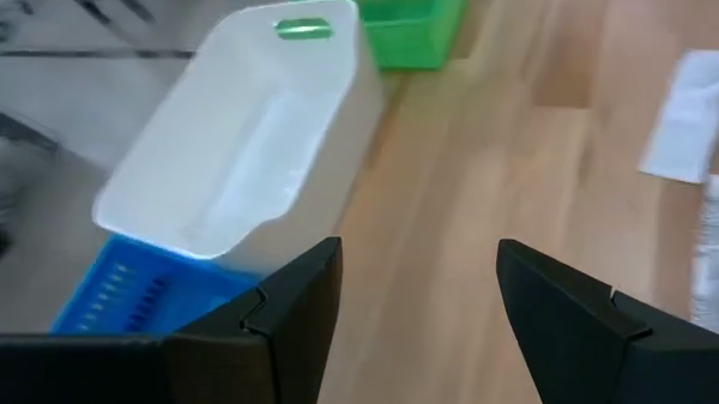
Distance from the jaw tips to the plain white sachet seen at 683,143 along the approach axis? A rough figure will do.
120 millimetres

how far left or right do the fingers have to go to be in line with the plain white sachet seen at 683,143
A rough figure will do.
159 millimetres right

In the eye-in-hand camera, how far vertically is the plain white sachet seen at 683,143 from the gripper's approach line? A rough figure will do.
8 millimetres up

